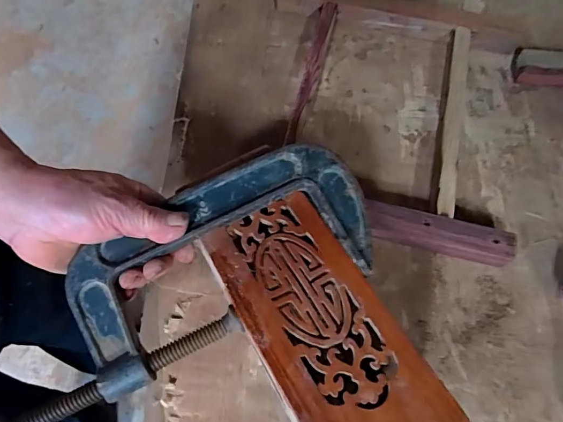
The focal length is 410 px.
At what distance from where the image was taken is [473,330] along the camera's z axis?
436 millimetres

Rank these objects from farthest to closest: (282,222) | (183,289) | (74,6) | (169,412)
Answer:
(74,6), (183,289), (169,412), (282,222)

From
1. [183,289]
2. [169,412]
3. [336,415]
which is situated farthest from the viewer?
[183,289]

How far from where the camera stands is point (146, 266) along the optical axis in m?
0.301

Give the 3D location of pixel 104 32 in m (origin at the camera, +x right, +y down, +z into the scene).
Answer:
(-0.670, -0.671, 1.536)

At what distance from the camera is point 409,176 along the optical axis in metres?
0.507

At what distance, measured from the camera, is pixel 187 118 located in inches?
20.78

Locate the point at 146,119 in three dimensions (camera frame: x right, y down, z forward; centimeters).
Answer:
(-47.0, -31.5, 140.5)

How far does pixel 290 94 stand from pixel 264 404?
0.377 meters

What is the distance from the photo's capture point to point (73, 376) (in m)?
1.026

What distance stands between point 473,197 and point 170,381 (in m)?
0.399

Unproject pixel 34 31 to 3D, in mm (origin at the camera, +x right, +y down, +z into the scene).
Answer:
(-967, -698, 1568)

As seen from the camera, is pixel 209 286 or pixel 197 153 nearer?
pixel 209 286

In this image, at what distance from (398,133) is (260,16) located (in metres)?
0.267

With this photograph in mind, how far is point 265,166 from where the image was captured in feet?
1.097

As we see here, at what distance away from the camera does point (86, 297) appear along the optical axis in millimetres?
294

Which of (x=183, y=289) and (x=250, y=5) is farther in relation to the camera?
(x=250, y=5)

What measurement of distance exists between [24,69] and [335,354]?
5.556 feet

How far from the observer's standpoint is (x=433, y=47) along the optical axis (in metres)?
0.597

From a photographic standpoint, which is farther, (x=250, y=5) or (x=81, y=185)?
(x=250, y=5)

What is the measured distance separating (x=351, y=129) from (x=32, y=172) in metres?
0.373

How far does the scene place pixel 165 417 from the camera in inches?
15.13

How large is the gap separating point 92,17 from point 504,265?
168.0 cm
